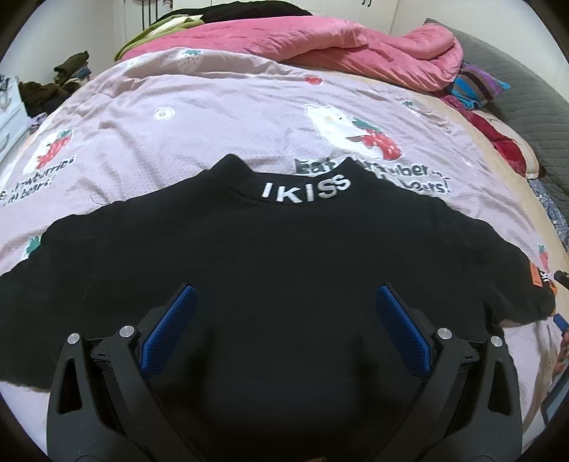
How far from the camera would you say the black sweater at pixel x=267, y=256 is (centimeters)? Roughly 16.1 centimeters.
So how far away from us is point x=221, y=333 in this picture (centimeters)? Estimated at 12.1 centimeters.
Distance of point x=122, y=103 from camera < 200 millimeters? no
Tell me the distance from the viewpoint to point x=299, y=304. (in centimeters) Around 14.1 centimeters.
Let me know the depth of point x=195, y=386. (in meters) The camera is 0.097 meters from point x=195, y=386.
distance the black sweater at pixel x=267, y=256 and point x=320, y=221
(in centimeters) The distance is about 5.7 centimeters.
